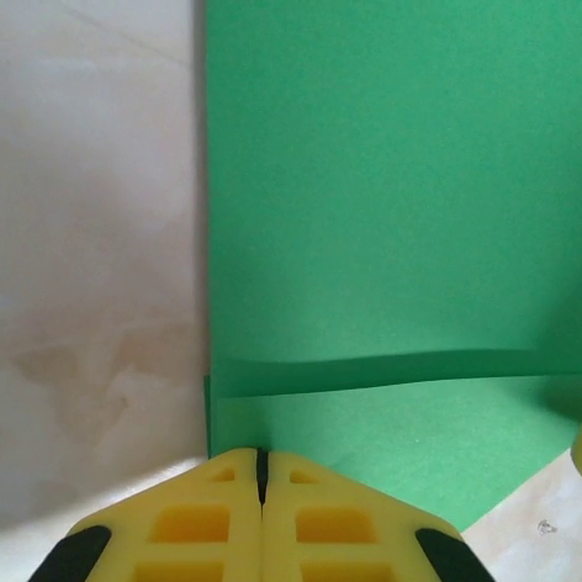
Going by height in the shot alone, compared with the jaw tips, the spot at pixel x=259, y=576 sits lower.
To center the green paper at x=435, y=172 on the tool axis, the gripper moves 1.5 inches to the right and 2.0 inches up.
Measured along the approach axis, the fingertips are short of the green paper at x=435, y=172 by 1.4 inches.
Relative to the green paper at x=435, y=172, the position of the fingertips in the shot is lower.
